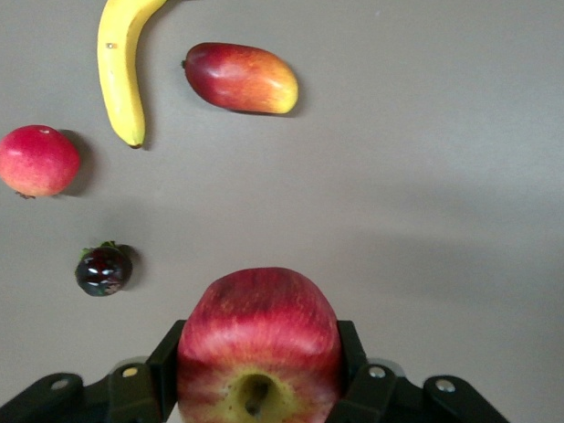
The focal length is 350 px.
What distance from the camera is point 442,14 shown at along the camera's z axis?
36.8 cm

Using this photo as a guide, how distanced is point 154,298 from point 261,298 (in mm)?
369

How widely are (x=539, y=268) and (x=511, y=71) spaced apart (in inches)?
8.84

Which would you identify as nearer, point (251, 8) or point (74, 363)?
point (251, 8)

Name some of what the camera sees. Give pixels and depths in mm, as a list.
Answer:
- pink-red round fruit (36, 160): 373 mm
- yellow banana (119, 65): 376 mm
- red-and-yellow mango-shaped fruit (242, 78): 347 mm
- apple (259, 342): 122 mm
- small dark fruit (104, 269): 408 mm

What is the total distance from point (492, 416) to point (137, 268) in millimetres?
435

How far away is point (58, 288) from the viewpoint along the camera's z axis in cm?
46.9

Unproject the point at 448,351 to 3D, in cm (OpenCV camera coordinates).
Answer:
(20.7, 17.4, 43.3)

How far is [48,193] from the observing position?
39.7 cm

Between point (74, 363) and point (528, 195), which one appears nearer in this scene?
point (528, 195)

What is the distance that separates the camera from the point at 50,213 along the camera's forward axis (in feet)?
1.48

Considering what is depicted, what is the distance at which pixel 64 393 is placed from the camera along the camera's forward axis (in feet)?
0.33

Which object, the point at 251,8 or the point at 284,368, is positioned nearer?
the point at 284,368

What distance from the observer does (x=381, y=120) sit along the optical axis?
0.39 m

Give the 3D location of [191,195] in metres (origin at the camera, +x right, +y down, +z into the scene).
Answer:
(-0.110, -0.020, 0.429)

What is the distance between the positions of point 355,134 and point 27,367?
546 mm

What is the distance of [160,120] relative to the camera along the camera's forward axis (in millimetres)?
417

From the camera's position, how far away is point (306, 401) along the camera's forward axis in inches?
4.85
